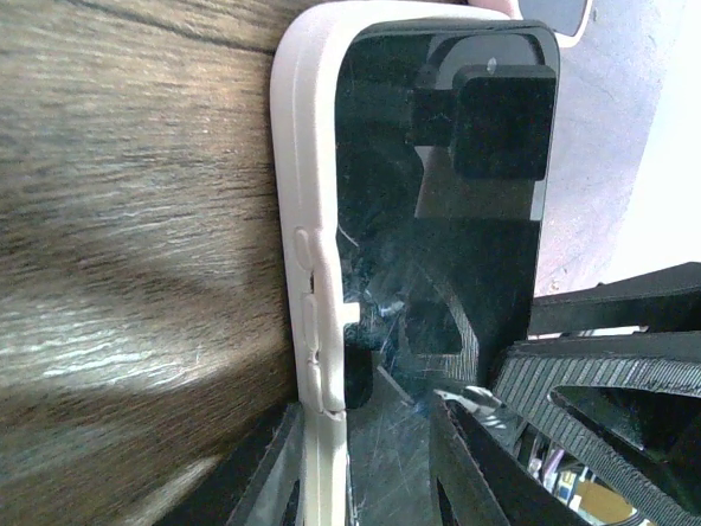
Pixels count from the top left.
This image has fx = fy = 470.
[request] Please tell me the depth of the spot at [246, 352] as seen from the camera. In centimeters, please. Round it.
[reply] 8
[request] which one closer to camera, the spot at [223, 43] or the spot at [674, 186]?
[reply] spot at [223, 43]
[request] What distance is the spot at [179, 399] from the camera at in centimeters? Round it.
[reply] 7
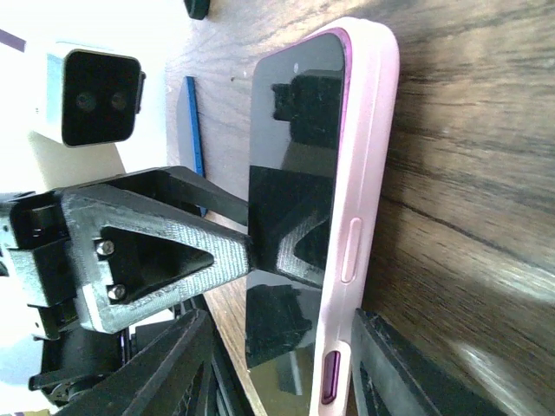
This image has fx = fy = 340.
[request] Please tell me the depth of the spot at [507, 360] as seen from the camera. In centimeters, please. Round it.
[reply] 7
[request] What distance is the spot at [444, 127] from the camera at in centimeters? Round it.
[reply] 8
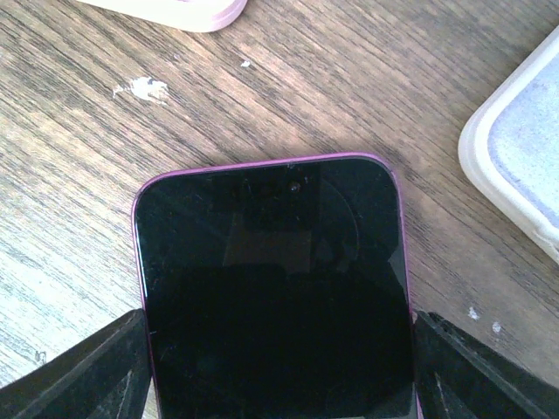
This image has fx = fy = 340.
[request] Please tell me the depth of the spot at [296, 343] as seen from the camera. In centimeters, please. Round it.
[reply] 9
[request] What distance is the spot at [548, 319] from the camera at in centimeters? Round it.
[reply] 10
